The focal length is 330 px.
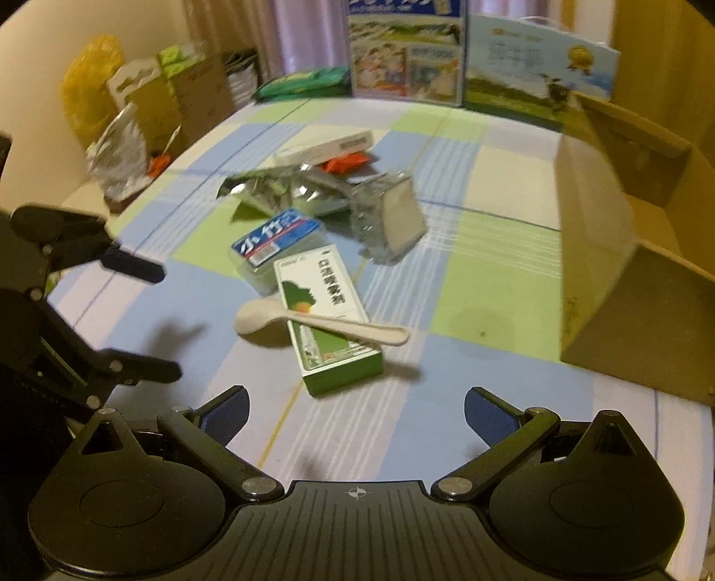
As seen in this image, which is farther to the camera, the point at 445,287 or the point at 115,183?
the point at 115,183

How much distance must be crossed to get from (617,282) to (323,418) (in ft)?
0.701

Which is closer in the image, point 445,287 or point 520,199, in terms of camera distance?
point 445,287

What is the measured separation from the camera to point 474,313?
27.0 cm

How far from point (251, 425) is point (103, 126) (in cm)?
159.1

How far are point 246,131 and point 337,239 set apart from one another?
1.201ft

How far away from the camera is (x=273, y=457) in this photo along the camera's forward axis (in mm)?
213

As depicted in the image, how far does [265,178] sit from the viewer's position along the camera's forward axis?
33.4 centimetres

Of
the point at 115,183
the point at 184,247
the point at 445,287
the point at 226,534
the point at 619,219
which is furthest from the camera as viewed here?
the point at 115,183

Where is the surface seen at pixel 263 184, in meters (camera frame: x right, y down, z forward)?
(-0.099, -0.137, 0.337)

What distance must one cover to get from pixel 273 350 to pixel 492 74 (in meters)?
0.568

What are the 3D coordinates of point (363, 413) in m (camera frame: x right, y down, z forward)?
(0.006, 0.071, 0.229)

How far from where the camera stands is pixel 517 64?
40.7cm

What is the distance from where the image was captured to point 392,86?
535 millimetres

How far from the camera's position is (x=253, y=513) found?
0.050m

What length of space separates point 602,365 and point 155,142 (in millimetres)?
1421

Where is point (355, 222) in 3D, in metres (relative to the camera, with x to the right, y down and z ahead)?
(0.001, -0.078, 0.291)

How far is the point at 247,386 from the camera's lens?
247 millimetres

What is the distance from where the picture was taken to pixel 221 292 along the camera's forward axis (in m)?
0.308

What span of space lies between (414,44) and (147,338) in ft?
1.996

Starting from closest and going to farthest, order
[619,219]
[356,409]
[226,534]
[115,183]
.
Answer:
1. [226,534]
2. [619,219]
3. [356,409]
4. [115,183]

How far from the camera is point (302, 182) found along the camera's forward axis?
32.1 centimetres

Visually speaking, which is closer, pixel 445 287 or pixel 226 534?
pixel 226 534
